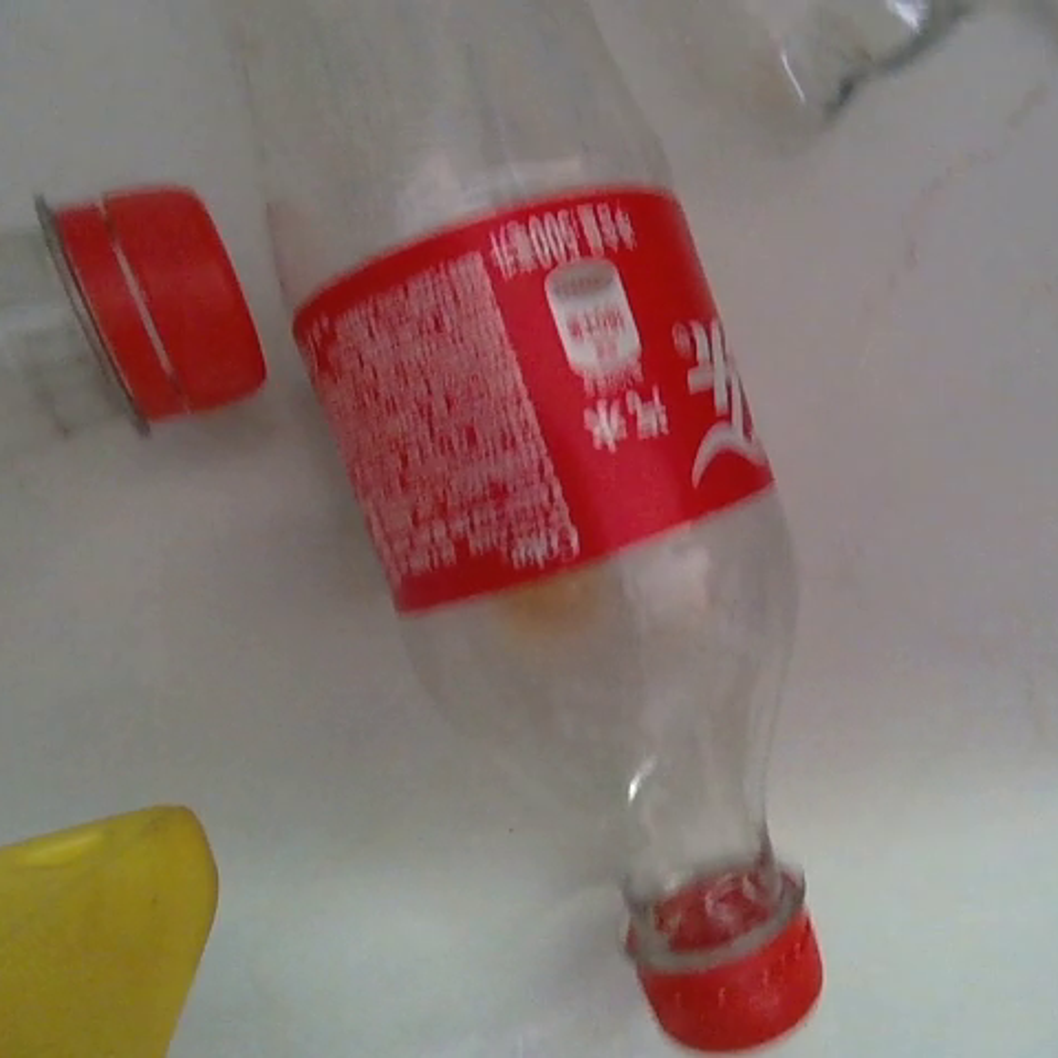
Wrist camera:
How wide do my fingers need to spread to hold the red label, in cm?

5.5 centimeters.

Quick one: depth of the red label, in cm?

10.6 centimeters.

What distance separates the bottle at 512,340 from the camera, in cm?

10.5 centimeters.

